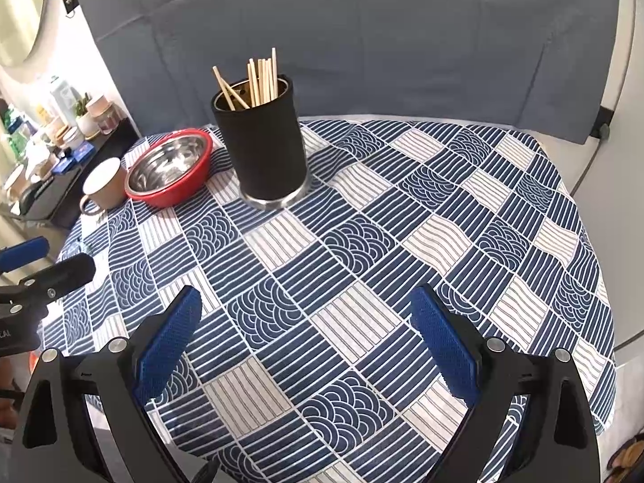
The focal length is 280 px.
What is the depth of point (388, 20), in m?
0.359
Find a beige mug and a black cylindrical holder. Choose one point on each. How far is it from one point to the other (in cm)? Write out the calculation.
Beige mug: pixel (103, 188), depth ≈ 42.1 cm
Black cylindrical holder: pixel (262, 137), depth ≈ 32.4 cm
Offset across the image ≈ 33.1 cm
Depth offset = 42.1 − 32.4 = 9.7 cm
Straight-line distance = √(offset across the image² + depth offset²) = √(33.1² + 9.7²) = 34.5 cm
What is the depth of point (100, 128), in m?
0.560
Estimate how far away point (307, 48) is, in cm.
42.9
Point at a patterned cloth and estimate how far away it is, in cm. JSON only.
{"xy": [304, 379], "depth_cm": 25.0}
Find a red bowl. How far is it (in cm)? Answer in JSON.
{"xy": [185, 186], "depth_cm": 40.7}
